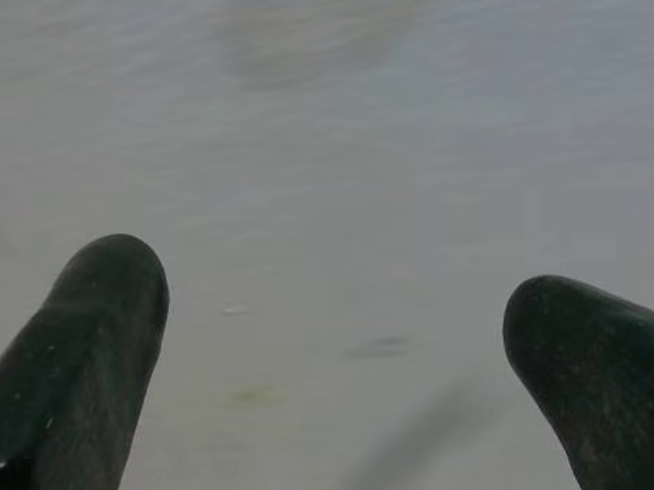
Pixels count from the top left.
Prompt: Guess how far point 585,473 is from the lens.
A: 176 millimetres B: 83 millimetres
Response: B: 83 millimetres

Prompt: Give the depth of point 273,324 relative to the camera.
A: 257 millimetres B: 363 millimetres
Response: A: 257 millimetres

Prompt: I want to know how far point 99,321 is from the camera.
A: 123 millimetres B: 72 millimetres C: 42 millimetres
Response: B: 72 millimetres

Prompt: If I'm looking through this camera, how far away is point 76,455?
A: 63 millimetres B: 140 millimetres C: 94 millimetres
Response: A: 63 millimetres

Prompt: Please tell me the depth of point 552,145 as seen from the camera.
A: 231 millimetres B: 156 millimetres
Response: A: 231 millimetres

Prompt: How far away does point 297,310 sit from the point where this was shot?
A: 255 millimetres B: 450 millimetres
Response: A: 255 millimetres

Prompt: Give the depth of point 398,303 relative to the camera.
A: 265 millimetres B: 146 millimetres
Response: A: 265 millimetres

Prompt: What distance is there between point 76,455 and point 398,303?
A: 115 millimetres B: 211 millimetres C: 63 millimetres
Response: B: 211 millimetres

